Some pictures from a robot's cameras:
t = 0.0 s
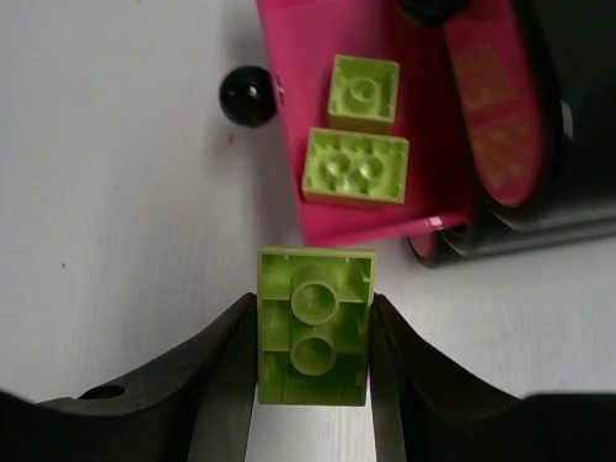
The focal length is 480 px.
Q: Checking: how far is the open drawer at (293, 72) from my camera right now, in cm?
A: 25.0
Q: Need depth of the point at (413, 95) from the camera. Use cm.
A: 24.5
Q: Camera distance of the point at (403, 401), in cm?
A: 7.4
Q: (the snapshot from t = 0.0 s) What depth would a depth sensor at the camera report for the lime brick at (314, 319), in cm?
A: 13.8
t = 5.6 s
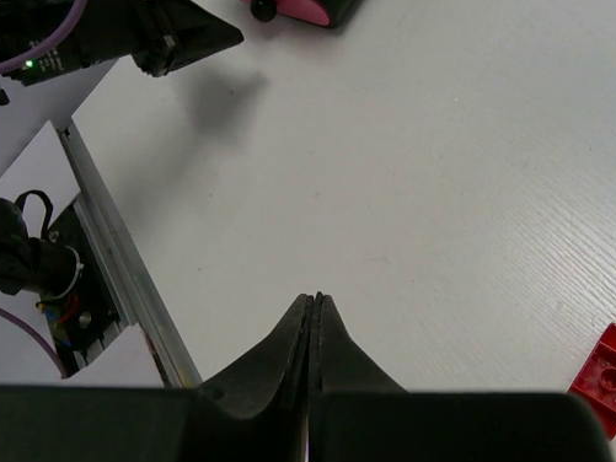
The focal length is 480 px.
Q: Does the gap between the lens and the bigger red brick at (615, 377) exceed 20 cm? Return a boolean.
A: true
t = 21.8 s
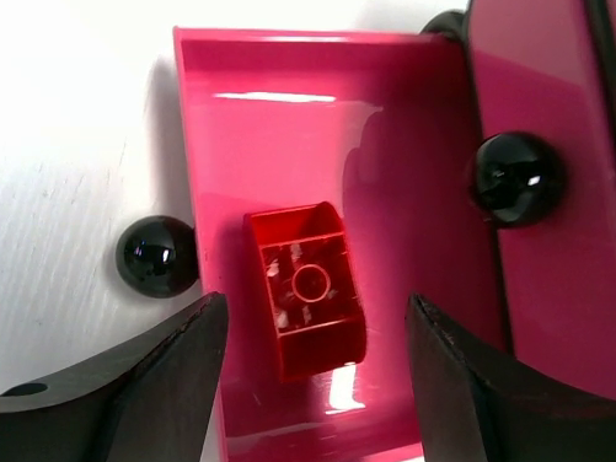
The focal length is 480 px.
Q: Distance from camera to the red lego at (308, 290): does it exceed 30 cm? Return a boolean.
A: false
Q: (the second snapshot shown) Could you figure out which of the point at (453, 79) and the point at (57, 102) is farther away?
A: point at (57, 102)
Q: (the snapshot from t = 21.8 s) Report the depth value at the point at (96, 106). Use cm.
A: 20.9
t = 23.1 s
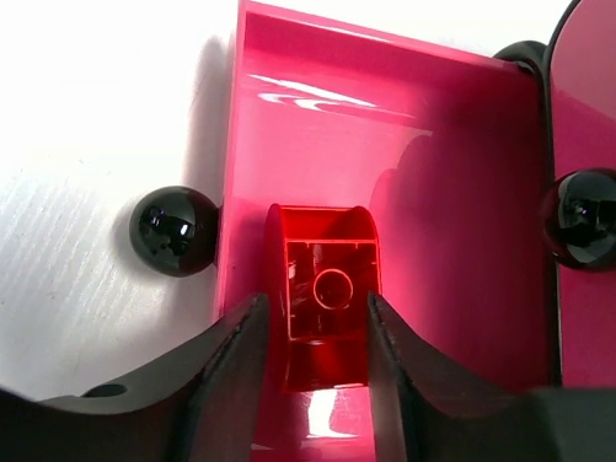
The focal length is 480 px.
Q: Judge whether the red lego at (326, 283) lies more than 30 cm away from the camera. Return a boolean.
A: false
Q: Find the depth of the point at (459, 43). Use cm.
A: 25.8
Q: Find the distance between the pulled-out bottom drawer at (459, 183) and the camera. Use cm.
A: 22.1
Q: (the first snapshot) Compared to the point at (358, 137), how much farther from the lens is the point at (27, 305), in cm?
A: 6.6
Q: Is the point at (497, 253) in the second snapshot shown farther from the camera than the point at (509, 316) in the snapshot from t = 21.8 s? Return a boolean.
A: true
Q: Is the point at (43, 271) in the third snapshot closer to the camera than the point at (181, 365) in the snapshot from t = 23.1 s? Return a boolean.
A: false
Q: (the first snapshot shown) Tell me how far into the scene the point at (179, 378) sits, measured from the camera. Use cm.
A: 8.2
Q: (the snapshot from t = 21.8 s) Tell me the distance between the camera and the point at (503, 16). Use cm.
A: 16.8
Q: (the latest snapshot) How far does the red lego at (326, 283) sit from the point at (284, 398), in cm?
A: 5.4
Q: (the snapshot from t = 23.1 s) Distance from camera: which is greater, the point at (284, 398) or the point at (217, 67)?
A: point at (217, 67)
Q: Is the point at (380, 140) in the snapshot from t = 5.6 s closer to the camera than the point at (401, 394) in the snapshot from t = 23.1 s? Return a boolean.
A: false
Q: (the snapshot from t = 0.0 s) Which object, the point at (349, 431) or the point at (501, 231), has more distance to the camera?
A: point at (349, 431)
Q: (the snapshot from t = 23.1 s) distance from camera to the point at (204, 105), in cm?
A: 20.3
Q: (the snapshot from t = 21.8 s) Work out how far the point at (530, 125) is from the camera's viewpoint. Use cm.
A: 15.3
